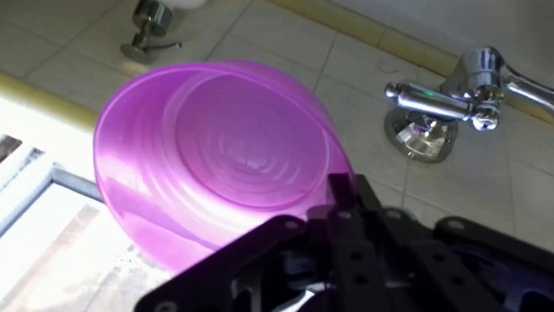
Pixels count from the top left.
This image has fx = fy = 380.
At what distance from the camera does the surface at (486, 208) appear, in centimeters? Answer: 35.6 centimeters.
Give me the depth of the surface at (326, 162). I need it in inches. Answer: 7.2 inches.
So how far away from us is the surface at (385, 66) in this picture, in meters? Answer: 0.445 meters.
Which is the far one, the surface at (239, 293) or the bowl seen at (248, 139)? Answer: The bowl seen at (248, 139).
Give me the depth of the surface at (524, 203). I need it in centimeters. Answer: 37.5 centimeters.
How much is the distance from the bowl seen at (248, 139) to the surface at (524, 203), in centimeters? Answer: 32.4 centimeters.
